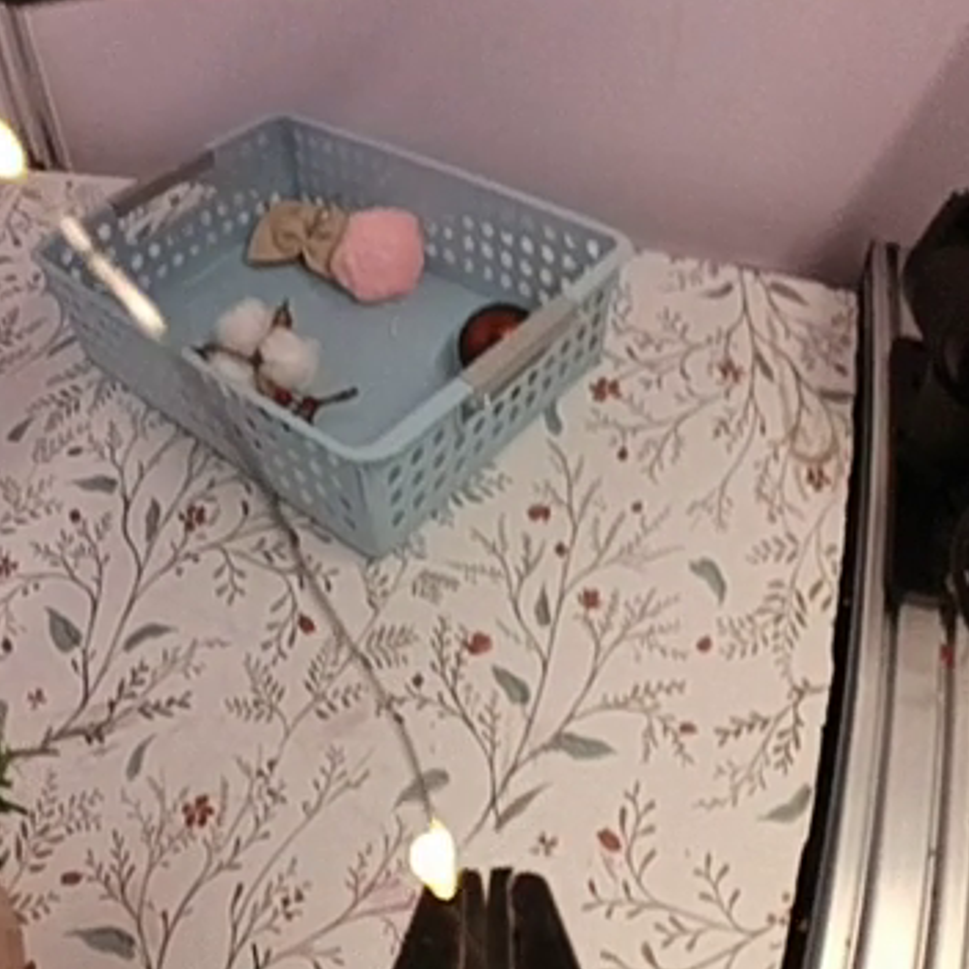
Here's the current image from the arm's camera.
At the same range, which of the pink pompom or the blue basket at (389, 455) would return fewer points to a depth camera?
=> the pink pompom
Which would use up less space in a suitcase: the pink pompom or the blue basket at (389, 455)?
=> the pink pompom
